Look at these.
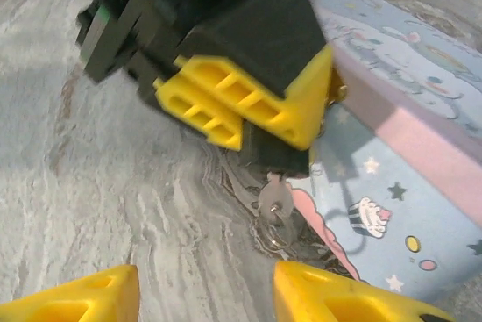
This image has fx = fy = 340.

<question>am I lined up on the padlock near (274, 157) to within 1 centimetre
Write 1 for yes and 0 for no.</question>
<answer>0</answer>
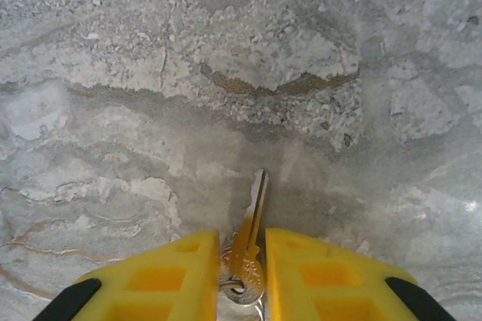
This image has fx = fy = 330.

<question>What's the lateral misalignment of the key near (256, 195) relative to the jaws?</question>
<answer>0.4 centimetres right.</answer>
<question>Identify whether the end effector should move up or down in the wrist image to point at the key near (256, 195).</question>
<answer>Up.</answer>
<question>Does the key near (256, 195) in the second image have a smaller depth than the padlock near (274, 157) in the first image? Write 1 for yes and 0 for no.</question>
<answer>1</answer>
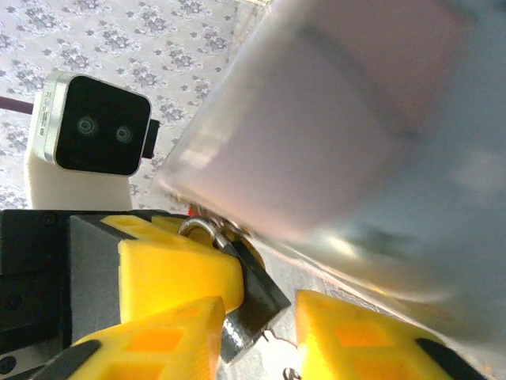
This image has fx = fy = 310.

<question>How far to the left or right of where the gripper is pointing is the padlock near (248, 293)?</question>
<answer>0.3 centimetres left.</answer>
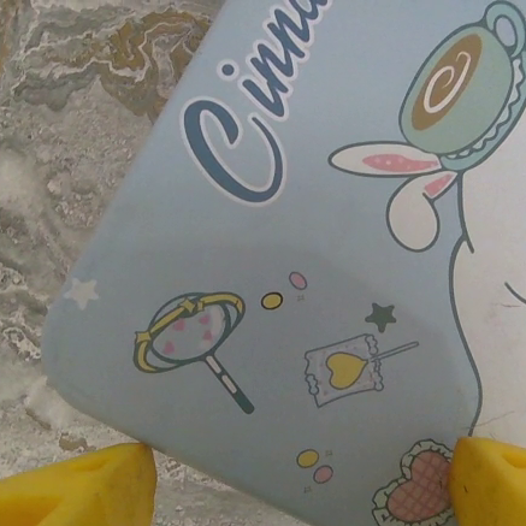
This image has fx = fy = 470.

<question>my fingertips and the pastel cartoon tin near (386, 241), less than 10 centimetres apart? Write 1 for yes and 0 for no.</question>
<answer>1</answer>
